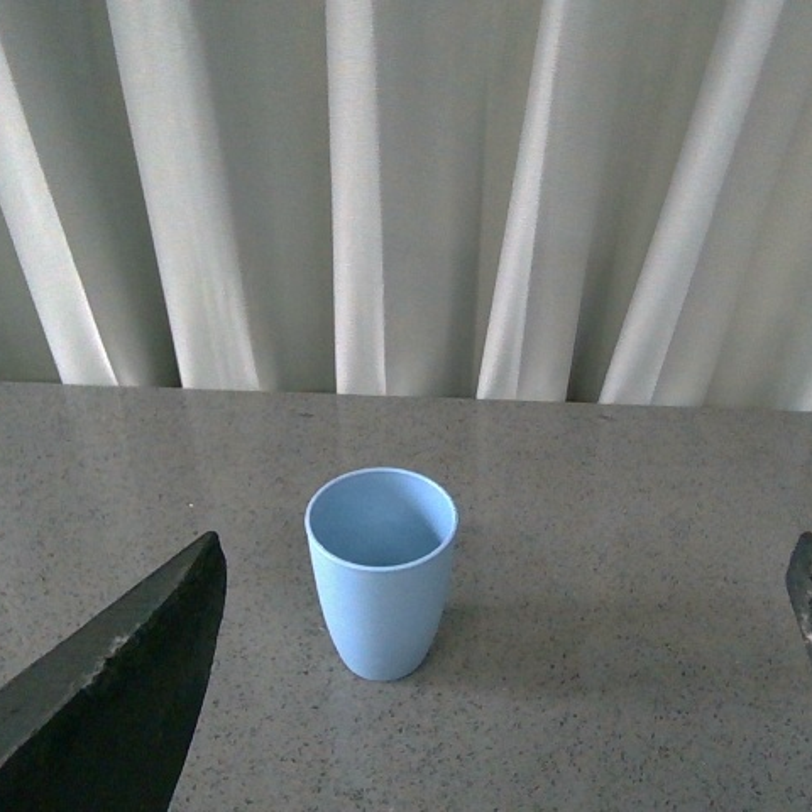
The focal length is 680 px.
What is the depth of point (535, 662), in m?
0.40
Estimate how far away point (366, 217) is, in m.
0.55
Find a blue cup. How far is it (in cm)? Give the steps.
Position in the image: (379, 523)
Endpoints: (381, 469), (381, 679)
Size in the image = 679 - 469 = 210 px
Actual size: about 11.7 cm
Depth = focal length * actual size / size in the image = 680 * 11.7 / 210 = 37.9 cm
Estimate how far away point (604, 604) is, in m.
0.44
